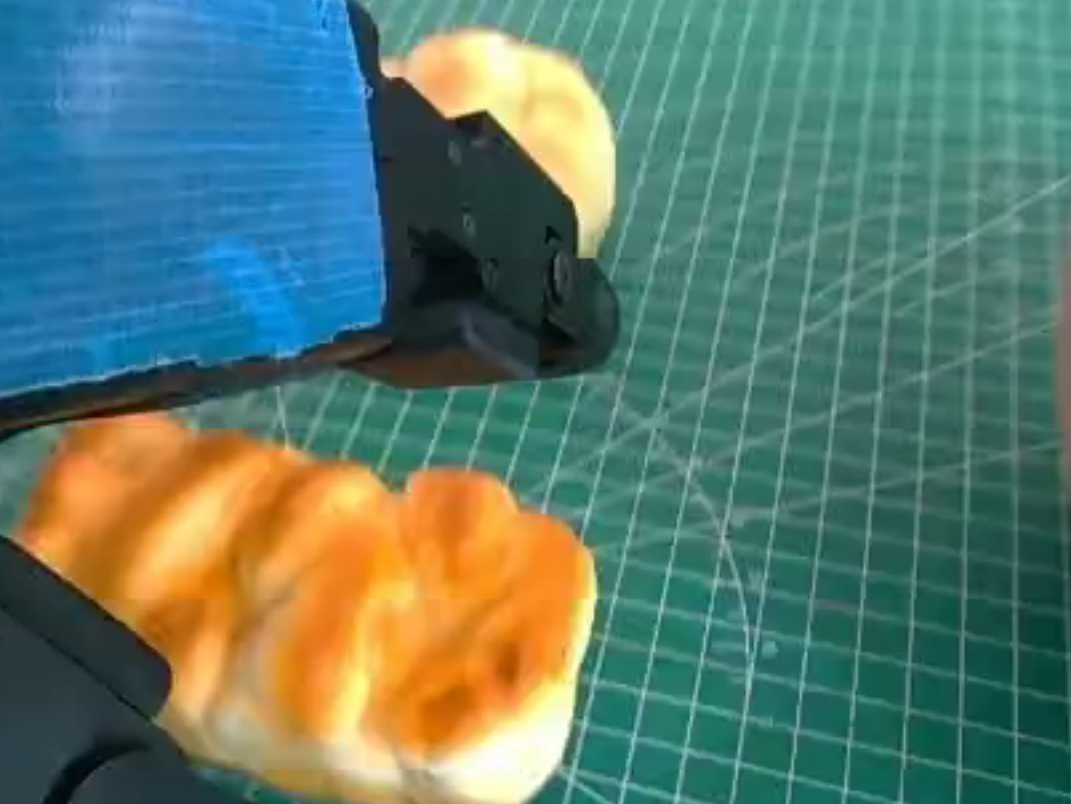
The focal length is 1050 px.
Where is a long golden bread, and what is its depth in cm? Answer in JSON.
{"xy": [326, 624], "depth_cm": 16.8}
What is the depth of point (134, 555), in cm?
17.6
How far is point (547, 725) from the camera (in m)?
0.162
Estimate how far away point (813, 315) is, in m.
0.257
